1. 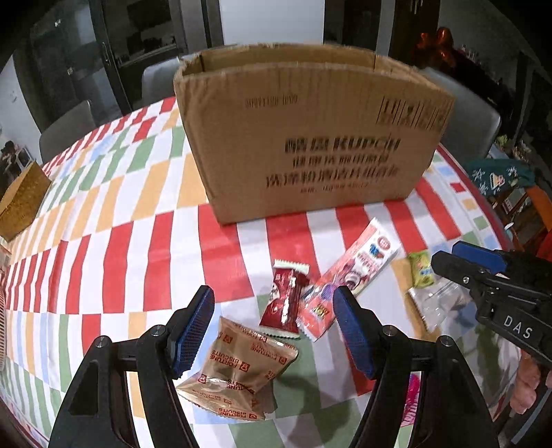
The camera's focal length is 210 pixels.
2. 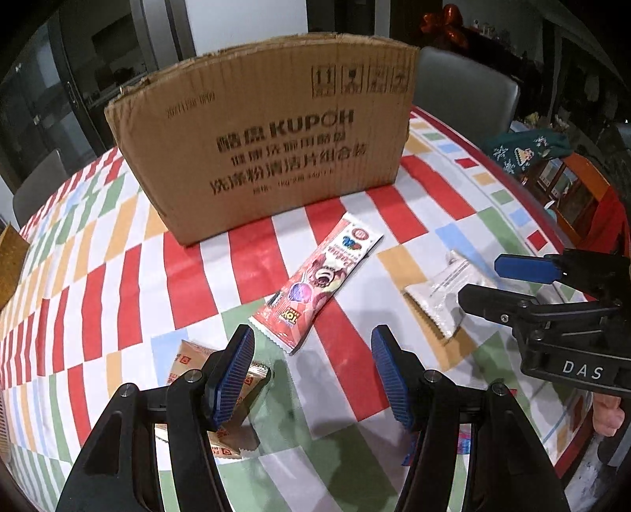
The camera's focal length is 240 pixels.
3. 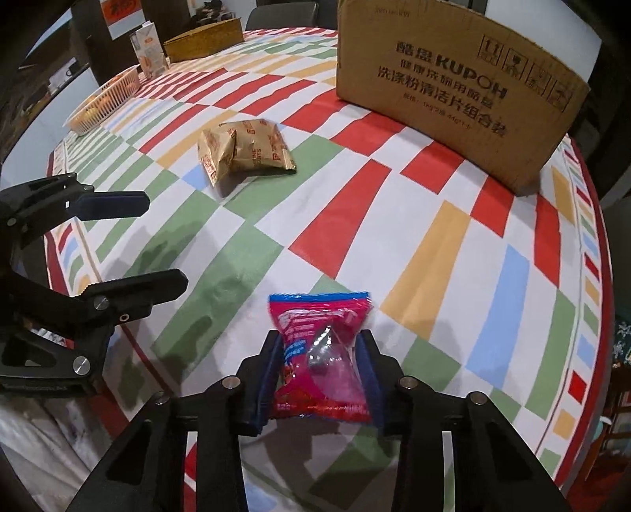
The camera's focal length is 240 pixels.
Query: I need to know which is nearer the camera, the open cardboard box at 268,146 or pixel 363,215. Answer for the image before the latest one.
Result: The open cardboard box at 268,146
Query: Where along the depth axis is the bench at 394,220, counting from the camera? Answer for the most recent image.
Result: 165 millimetres
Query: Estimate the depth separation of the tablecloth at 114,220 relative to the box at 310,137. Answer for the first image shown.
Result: 91 millimetres
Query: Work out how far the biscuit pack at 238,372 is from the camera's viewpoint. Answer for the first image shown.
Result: 114 millimetres
